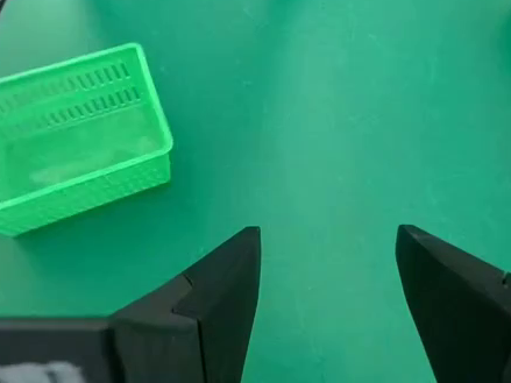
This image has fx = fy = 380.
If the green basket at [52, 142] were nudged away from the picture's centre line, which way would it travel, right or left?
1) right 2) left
2
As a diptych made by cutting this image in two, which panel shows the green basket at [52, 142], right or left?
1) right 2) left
2
